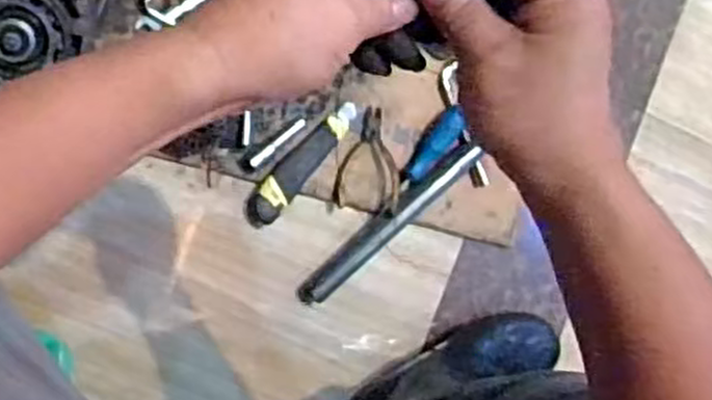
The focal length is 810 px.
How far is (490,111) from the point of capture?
38.4 cm

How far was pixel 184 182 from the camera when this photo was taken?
2.818ft

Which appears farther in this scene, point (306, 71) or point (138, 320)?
point (138, 320)

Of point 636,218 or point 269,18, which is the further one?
point 636,218

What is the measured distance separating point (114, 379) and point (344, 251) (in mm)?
287

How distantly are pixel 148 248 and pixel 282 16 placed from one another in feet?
1.85

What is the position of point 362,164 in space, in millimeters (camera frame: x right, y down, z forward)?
(3, -39, 913)

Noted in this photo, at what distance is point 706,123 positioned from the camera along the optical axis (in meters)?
1.10

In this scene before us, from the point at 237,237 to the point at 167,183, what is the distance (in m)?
0.10

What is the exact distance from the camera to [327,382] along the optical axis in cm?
90.2

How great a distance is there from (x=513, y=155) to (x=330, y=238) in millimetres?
533

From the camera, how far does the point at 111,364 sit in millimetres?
828

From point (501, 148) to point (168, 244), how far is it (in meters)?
0.55

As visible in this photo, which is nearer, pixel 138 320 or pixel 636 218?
pixel 636 218

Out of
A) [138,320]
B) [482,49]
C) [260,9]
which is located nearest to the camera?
[260,9]

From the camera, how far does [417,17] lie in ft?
1.34

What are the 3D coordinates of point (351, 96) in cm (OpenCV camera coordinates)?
(-0.9, -11.7, 92.5)

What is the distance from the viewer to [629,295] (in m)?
0.40

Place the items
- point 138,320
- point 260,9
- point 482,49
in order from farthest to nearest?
point 138,320
point 482,49
point 260,9

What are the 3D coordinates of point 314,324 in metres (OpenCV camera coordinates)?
(-0.050, 0.139, 0.904)

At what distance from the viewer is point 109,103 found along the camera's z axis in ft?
1.05

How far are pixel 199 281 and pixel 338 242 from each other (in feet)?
0.53

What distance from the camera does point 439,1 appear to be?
1.288ft
